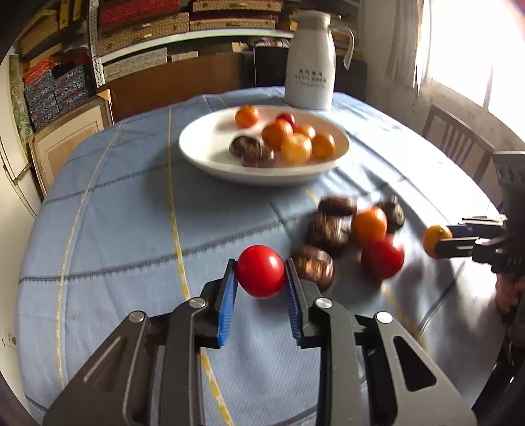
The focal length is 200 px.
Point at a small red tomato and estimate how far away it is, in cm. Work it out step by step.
Location: (261, 272)
Edges: (260, 245), (260, 297)
Size in the image = 297 − 245 = 52 px
Real size ≈ 2.9 cm
Depth = focal length × real size / size in the image = 200 × 2.9 / 52 = 11.2 cm
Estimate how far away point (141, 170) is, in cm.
27.3
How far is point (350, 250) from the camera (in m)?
0.179
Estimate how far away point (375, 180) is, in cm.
26.1
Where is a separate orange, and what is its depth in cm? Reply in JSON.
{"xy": [369, 223], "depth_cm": 16.6}
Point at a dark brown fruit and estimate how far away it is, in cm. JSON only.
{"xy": [314, 263], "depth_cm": 14.8}
